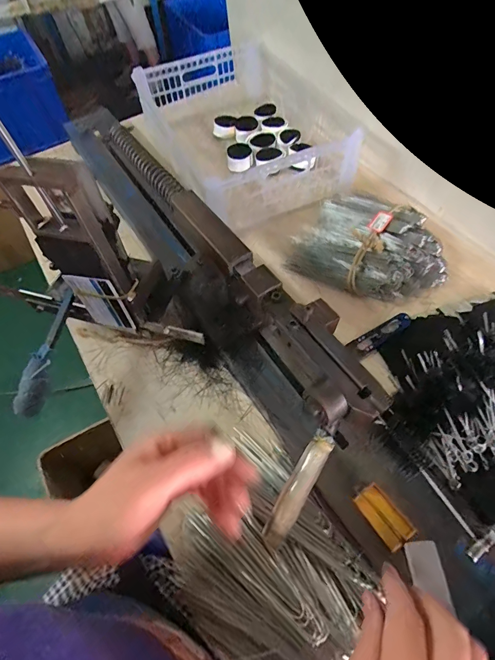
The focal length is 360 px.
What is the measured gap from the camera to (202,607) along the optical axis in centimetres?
34.0

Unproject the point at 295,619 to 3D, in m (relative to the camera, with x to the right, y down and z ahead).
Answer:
(0.039, 0.237, 0.292)

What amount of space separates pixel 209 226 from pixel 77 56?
2198 millimetres

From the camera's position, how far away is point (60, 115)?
4.194 ft

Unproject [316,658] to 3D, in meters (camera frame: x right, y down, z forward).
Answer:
(0.053, 0.254, 0.276)

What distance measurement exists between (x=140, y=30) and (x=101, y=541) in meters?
2.10

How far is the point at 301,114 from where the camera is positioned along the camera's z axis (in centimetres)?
66.9

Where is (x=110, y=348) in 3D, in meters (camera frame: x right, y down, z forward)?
(-0.192, 0.026, 0.502)

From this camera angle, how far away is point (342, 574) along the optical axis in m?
0.32

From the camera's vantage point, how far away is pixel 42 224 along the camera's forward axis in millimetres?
323

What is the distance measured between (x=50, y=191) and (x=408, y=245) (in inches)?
17.57

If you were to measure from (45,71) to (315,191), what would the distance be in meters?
1.04

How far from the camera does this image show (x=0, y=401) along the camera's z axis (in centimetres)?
139.1

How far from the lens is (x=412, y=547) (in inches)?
12.81

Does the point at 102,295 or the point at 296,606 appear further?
the point at 102,295

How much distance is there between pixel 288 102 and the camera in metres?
0.68

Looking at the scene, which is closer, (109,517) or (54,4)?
(109,517)

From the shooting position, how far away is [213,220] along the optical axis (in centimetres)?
44.1

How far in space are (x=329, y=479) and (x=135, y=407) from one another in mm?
253

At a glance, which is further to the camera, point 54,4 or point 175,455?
point 54,4

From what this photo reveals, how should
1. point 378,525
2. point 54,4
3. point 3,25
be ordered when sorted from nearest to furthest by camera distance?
point 378,525
point 3,25
point 54,4

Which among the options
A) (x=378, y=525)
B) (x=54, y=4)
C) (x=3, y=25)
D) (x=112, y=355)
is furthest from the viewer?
(x=54, y=4)

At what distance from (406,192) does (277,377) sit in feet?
1.41
